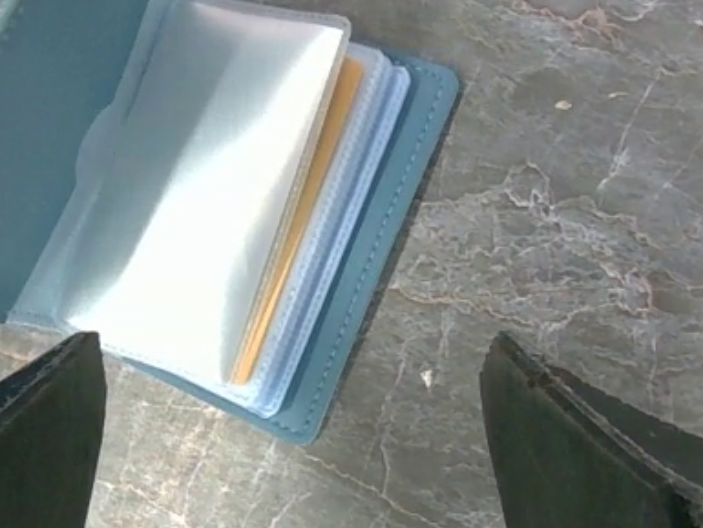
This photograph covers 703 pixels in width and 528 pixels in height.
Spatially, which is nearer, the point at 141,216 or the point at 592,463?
the point at 592,463

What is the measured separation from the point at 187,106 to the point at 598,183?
4.03 inches

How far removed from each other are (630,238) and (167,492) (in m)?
0.14

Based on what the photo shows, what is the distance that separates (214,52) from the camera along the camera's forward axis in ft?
0.64

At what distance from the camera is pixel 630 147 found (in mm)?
195

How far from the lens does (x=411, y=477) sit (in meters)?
0.20

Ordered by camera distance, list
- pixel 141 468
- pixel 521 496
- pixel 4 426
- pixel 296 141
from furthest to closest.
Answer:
pixel 141 468, pixel 296 141, pixel 521 496, pixel 4 426

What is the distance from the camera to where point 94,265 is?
7.61 inches

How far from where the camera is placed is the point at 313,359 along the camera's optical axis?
20.2 cm

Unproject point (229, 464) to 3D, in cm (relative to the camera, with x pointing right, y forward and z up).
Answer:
(-3.3, 20.8, -5.3)

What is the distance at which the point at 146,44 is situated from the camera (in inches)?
7.60

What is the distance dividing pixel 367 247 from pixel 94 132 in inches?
2.90

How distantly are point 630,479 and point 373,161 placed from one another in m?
0.12

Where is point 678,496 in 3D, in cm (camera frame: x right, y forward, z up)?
(3.1, 7.8, -2.2)

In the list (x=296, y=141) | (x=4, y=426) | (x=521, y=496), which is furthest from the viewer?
(x=296, y=141)

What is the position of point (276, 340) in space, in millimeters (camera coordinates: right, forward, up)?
(-19, 194, -19)

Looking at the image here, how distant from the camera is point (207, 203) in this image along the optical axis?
0.19m

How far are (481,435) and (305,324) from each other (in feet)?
0.17

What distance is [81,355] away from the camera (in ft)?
0.43

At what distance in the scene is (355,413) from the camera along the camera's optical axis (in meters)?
0.20

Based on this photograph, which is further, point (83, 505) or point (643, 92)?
point (643, 92)
